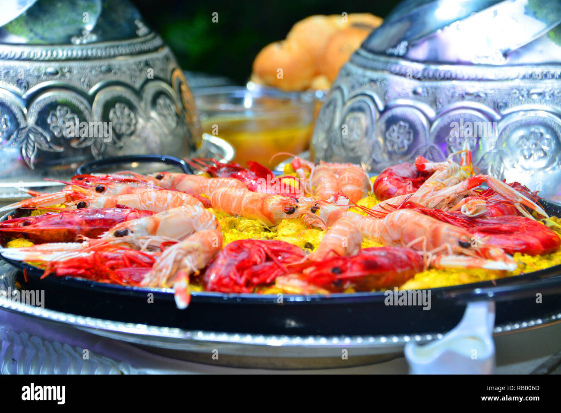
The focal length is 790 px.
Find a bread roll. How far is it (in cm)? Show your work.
Location: (286, 63)
Edges: (255, 58), (313, 74)
Apparent span = √((313 - 255)² + (74 - 58)²) = 60 px
Actual span ≈ 10.2 cm
Distance = focal length × actual span / apparent span = 790 × 10.2 / 60 = 134.3 cm
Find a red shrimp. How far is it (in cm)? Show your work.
Location: (250, 265)
Edges: (203, 280), (302, 249)
Apparent span = √((302 - 203)² + (280 - 249)²) = 104 px
Actual span ≈ 8.6 cm
Distance = focal length × actual span / apparent span = 790 × 8.6 / 104 = 65.3 cm
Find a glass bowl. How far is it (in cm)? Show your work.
Location: (257, 120)
Edges: (196, 106), (310, 131)
Apparent span = √((310 - 196)² + (131 - 106)²) = 117 px
Actual span ≈ 16.7 cm
Distance = focal length × actual span / apparent span = 790 × 16.7 / 117 = 112.8 cm
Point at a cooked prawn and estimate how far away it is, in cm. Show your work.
Location: (162, 226)
Edges: (101, 239), (215, 217)
Apparent span = √((215 - 101)² + (239 - 217)²) = 116 px
Actual span ≈ 10.2 cm
Distance = focal length × actual span / apparent span = 790 × 10.2 / 116 = 69.5 cm
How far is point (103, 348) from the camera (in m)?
0.67
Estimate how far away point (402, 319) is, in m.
0.61
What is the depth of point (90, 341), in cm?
67.0
